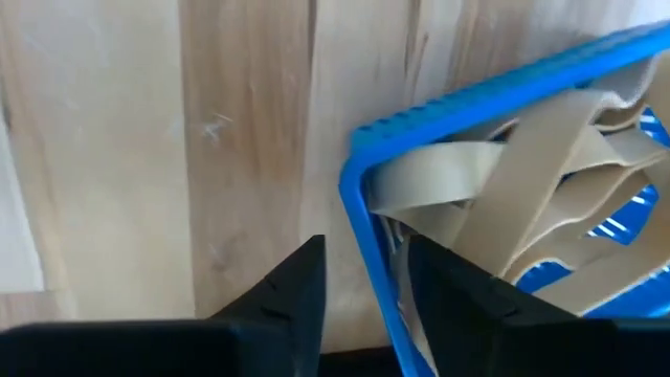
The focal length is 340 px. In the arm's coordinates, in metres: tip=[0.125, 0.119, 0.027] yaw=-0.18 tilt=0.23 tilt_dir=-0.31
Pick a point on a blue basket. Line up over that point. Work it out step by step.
Blue basket: at (483, 110)
Going straight down, the gripper lands at: (346, 197)
Error right in the image ≈ 0.028 m
Error up in the image ≈ 0.043 m
Image right, in the arm's axes = (cos(yaw), sin(yaw)) = (cos(-0.18), sin(-0.18)) = (0.984, -0.179)
Image up, in the arm's axes = (-sin(yaw), cos(yaw)) = (0.179, 0.984)
Move = error right × image right + error up × image up = 0.028 × (0.984, -0.179) + 0.043 × (0.179, 0.984) = (0.035, 0.037) m
Target = tip + move = (0.125, 0.119) + (0.035, 0.037) = (0.160, 0.156) m
Distance to move = √(0.035² + 0.037²) = 0.051 m
Lined up before the move (within 0.02 m)? 0.051 ≥ 0.02, so no
